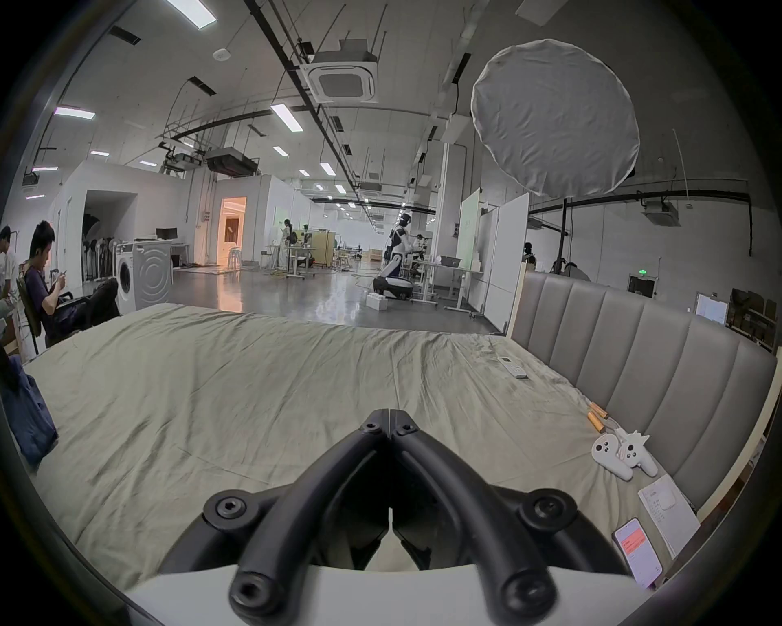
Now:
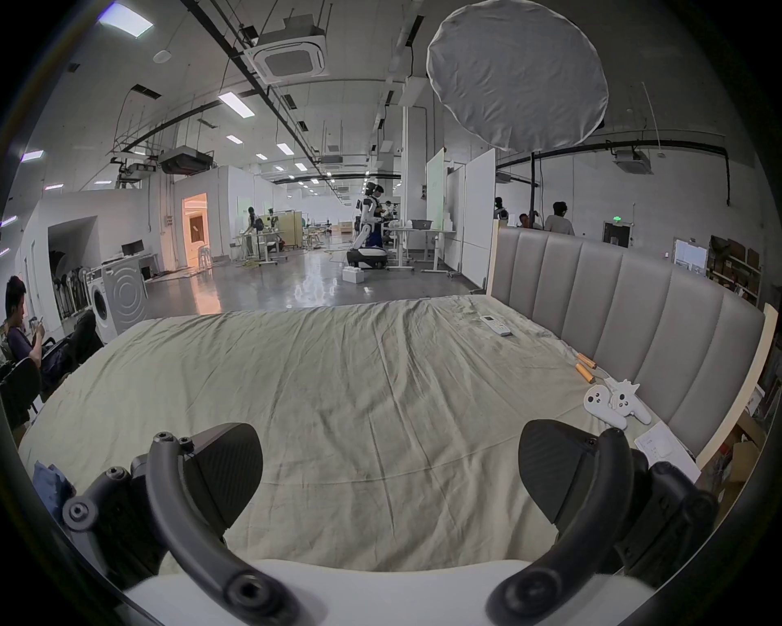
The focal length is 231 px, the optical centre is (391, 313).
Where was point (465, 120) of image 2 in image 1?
[503, 161]
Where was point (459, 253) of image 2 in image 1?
[484, 294]
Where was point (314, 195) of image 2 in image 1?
[349, 219]
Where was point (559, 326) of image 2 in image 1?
[575, 374]
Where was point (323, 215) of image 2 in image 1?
[355, 240]
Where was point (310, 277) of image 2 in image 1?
[334, 297]
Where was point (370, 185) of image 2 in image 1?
[405, 216]
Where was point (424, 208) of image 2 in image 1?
[454, 245]
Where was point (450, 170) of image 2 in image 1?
[483, 211]
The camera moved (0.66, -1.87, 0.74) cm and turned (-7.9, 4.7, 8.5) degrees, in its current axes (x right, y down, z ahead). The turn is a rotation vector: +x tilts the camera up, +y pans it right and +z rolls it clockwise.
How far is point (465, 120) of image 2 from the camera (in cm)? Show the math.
In image 1: (503, 161)
Lens distortion: too large to triangulate
Estimated depth ≈ 85.2 cm
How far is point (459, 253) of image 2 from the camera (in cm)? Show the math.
In image 1: (484, 294)
Lens distortion: small
Corrected for the turn = (484, 294) rotated by (7.9, -4.7, -8.5) degrees = (459, 250)
Disparity in y = 250 - 253 = -3 px, too small to triangulate
Estimated depth ≈ 347.2 cm
